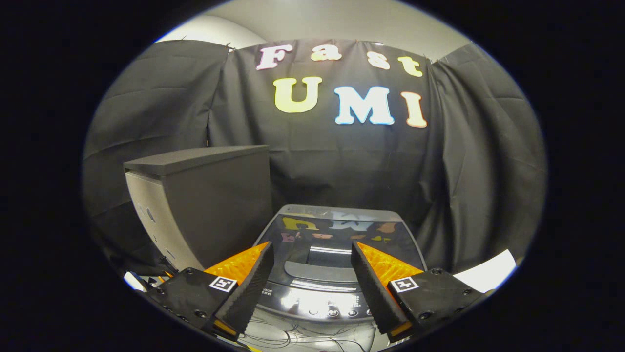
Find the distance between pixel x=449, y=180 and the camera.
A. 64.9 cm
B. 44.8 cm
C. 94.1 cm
A
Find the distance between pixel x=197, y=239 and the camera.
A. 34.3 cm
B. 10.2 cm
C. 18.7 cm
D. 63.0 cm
C
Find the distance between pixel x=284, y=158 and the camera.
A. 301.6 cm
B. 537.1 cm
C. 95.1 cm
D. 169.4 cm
C
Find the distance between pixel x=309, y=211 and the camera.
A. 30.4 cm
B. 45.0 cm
B
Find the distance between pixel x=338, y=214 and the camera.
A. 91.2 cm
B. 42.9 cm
B
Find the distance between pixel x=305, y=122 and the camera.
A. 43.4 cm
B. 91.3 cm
B
